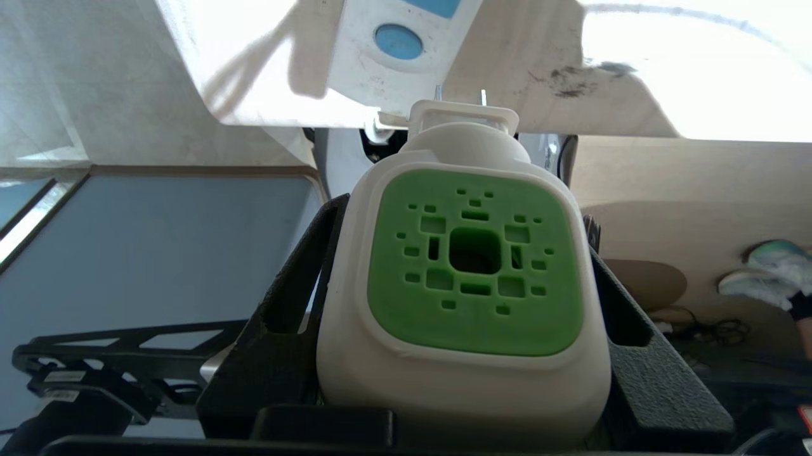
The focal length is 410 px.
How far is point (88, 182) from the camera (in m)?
1.35
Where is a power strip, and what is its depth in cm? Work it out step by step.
Position in the image: (399, 51)
Edges: (337, 33), (452, 61)
Apparent size = sqrt((452 - 337)**2 + (61 - 33)**2) = 118 px
Real size ~ 6.7 cm
Distance from the camera = focal length * real size / apparent size = 410 * 6.7 / 118 = 23.3 cm
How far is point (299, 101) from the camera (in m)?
0.26
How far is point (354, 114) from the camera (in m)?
0.27
